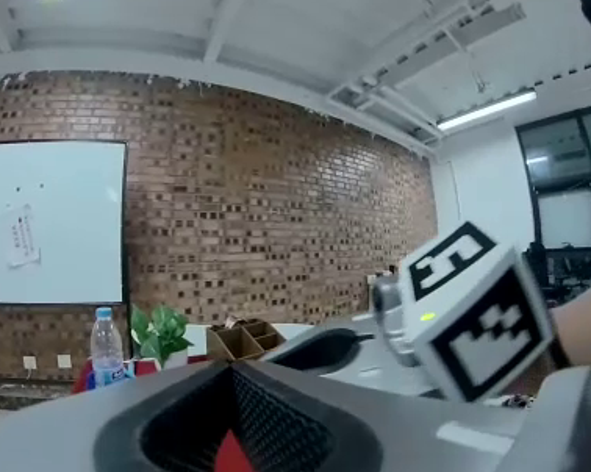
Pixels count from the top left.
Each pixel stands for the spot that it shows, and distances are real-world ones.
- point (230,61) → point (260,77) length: 0.37 meters
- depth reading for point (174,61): 1.53 meters
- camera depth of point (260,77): 1.96 meters
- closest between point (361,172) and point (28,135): Point (28,135)
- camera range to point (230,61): 1.96 meters
